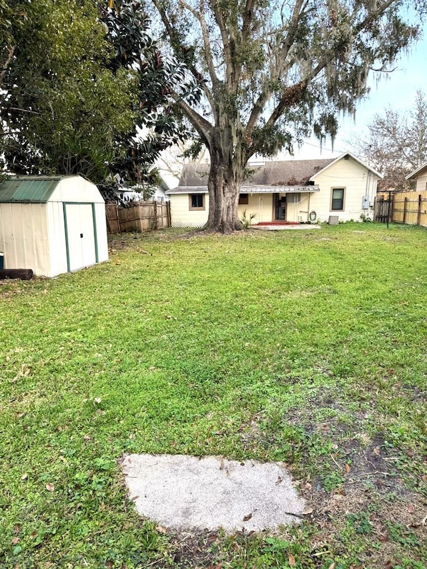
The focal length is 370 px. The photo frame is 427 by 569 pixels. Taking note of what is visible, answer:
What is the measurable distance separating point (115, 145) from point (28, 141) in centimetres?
212

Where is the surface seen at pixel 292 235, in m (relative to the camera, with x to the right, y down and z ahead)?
(2.99, -1.84, 14.07)

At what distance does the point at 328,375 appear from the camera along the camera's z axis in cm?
318

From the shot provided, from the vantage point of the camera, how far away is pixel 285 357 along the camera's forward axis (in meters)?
3.55

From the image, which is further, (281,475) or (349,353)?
(349,353)

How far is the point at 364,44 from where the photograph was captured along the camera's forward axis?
12492mm

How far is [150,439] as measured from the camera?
7.84ft

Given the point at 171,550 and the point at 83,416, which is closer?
the point at 171,550

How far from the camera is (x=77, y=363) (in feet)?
11.4

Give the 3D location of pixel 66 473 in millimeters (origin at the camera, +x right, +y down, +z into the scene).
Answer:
(-828, 1066, 2096)

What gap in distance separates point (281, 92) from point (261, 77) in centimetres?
92

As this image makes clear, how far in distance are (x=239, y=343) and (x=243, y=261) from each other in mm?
4903

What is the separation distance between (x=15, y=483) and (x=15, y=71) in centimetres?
759

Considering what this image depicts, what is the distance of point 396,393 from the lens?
9.41 ft

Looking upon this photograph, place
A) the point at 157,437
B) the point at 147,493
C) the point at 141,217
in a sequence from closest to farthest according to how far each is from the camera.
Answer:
the point at 147,493
the point at 157,437
the point at 141,217

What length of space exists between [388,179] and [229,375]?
31.4 meters

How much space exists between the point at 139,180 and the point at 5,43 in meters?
7.27

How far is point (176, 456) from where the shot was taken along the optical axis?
89.4 inches

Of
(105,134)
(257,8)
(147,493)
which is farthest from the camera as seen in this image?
(257,8)

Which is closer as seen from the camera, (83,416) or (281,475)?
(281,475)

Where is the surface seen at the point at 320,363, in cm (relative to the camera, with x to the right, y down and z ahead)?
(98, 72, 339)

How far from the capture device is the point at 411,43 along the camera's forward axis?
12.2 meters

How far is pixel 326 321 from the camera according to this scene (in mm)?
4480
